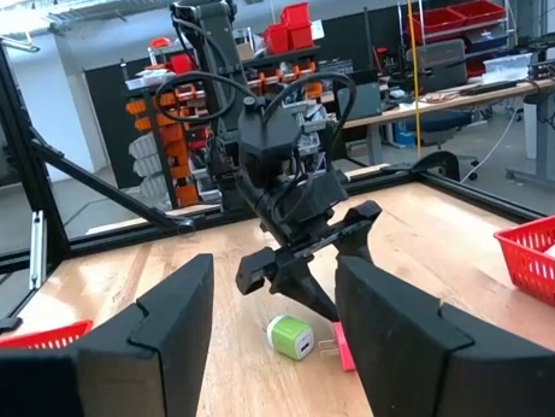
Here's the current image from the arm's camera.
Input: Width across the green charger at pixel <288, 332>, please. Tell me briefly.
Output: Just about 45 millimetres.
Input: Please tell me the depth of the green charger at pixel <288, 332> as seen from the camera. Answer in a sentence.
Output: I'd say 360 millimetres.
